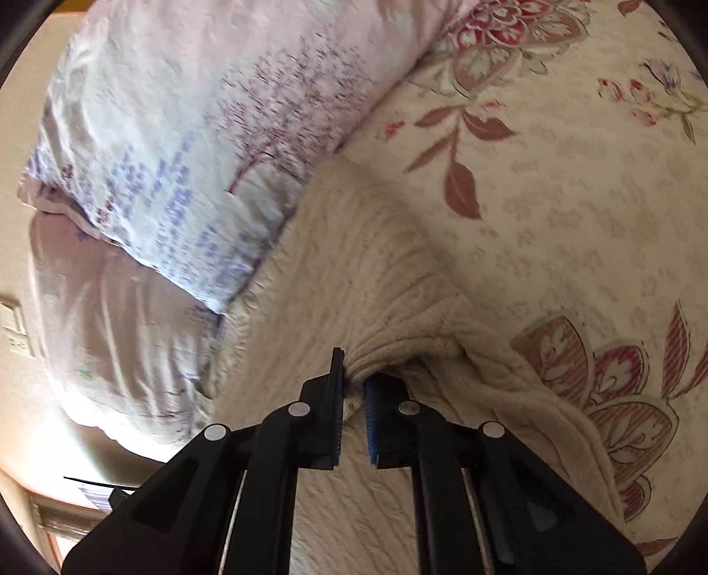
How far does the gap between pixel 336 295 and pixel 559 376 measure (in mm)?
120

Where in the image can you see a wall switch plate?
(16, 327)

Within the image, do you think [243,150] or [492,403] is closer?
[492,403]

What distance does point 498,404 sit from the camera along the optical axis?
0.281ft

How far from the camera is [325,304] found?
0.536ft

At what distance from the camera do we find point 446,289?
0.352ft

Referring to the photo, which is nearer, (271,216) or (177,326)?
(271,216)

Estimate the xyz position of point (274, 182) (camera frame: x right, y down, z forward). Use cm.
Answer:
(-6.1, -8.1, 19.4)

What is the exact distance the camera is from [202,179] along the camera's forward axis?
176 mm

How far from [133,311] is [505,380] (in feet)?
1.213

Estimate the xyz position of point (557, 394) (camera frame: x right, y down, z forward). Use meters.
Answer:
(0.073, 0.038, 0.071)

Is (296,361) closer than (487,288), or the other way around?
(487,288)

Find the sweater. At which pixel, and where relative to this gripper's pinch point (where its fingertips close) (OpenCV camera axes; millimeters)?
[354,274], offset (0, -43, 16)

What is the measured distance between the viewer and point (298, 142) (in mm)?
174

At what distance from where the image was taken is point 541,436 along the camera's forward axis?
70 millimetres

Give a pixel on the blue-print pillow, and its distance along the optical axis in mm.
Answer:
[186,133], 152 mm

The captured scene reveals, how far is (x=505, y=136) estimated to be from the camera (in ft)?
0.348

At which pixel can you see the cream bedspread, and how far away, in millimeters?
(575,199), 78 millimeters

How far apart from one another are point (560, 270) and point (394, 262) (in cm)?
7.3

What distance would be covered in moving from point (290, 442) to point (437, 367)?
0.227 ft

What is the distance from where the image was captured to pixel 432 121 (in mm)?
144
